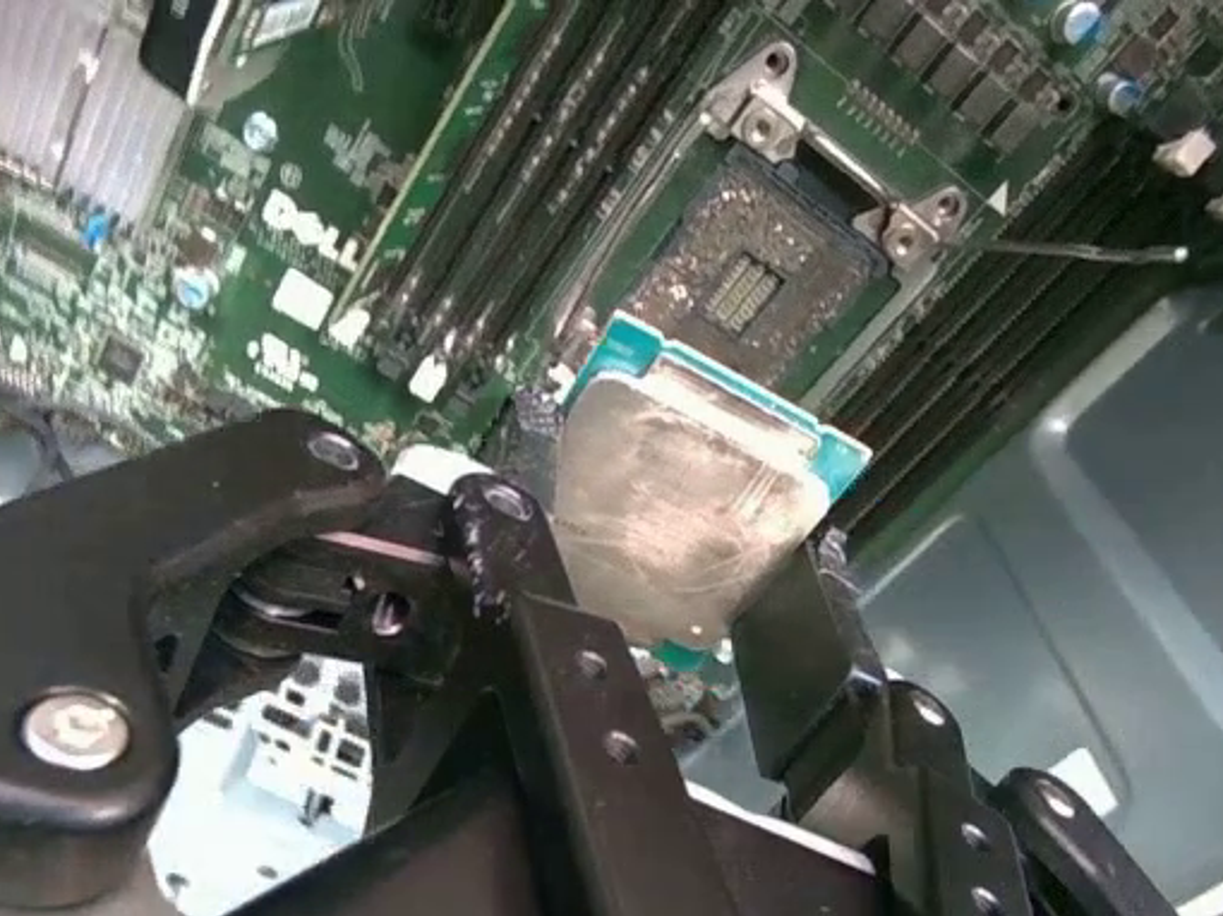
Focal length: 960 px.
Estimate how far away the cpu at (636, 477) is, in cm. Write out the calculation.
Actual size ≈ 3.9 cm
Opposite edges: (560, 434), (778, 559)
Size in pixels = sqrt((778 - 560)^2 + (559 - 434)^2) = 251 px
Distance = focal length * actual size / size in pixels = 960 * 3.9 / 251 = 14.9 cm
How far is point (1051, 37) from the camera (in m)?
0.21
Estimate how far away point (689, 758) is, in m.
0.34
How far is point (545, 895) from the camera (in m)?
0.07
